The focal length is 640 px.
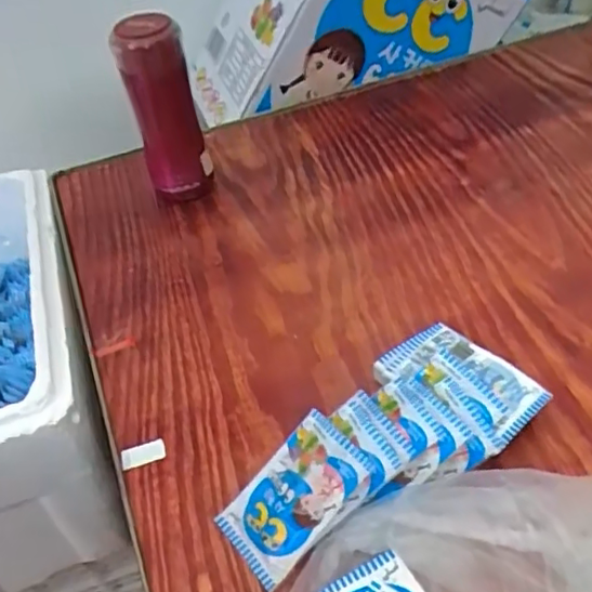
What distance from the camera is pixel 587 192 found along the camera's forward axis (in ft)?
2.157

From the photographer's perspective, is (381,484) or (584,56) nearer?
(381,484)

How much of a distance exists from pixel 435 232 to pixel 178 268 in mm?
254

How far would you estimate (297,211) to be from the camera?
68.3 centimetres

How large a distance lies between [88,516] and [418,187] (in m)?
0.465

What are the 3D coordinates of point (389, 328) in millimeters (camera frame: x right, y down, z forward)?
(82, 29, 566)

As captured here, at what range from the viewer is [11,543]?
0.565 m

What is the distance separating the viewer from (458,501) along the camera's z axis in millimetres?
389

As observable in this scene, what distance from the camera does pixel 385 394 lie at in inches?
18.34

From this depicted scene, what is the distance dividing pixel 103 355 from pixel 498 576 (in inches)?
14.36

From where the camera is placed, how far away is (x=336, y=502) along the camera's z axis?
0.410 m

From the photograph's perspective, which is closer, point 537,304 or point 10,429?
point 10,429

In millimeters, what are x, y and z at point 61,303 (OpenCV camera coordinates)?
(-221, 7, 607)

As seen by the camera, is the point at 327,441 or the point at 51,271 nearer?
the point at 327,441

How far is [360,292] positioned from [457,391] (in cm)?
15.9

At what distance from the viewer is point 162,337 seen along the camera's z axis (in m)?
0.552

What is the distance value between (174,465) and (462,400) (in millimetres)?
216

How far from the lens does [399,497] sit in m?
0.416

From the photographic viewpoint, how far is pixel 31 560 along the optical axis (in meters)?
0.589

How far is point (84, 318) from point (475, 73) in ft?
1.968

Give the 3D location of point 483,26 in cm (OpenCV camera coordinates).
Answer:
(26.0, -37.4, 89.4)

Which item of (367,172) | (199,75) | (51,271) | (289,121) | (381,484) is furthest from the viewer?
(199,75)

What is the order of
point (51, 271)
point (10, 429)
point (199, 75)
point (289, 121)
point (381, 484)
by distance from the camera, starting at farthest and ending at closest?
point (199, 75) → point (289, 121) → point (51, 271) → point (10, 429) → point (381, 484)
